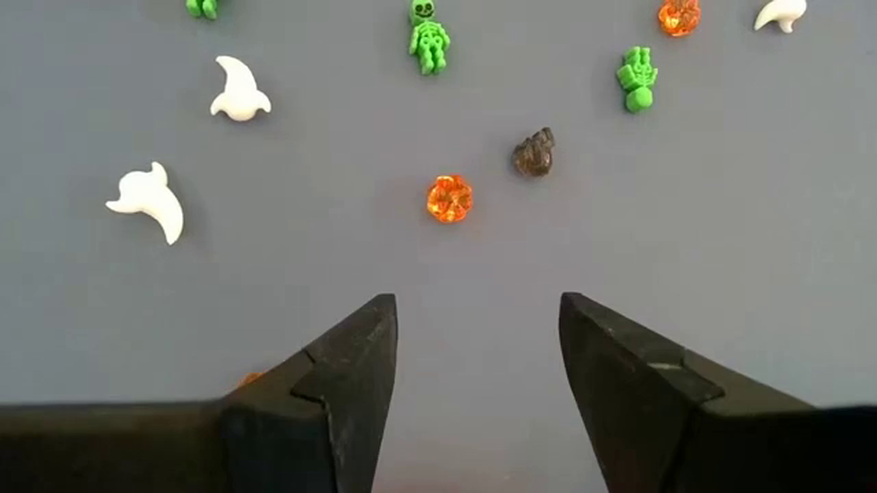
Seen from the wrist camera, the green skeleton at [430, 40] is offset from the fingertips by 0.012 m to the left.
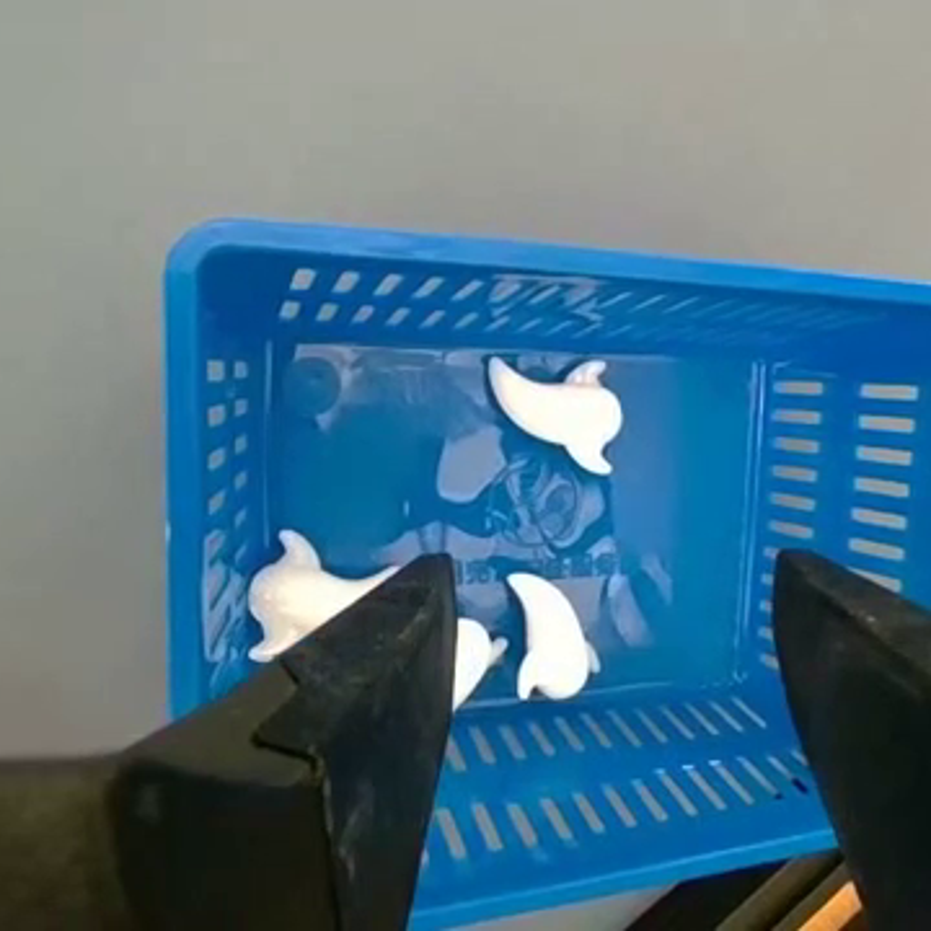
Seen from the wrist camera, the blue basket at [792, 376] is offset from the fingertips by 0.054 m to the right.
